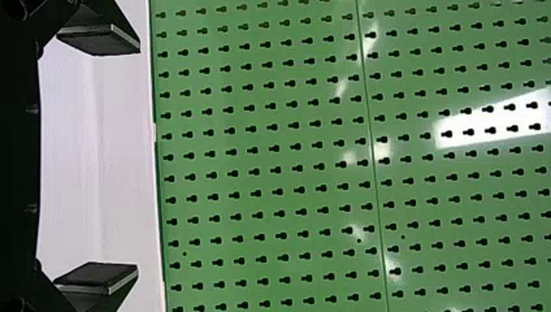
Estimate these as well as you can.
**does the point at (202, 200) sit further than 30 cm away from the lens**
Yes

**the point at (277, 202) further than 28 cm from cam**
Yes

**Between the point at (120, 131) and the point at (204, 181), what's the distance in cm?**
~20.1 cm

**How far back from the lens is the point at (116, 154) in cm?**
~47.9 cm

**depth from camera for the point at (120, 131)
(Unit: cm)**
~49.4 cm

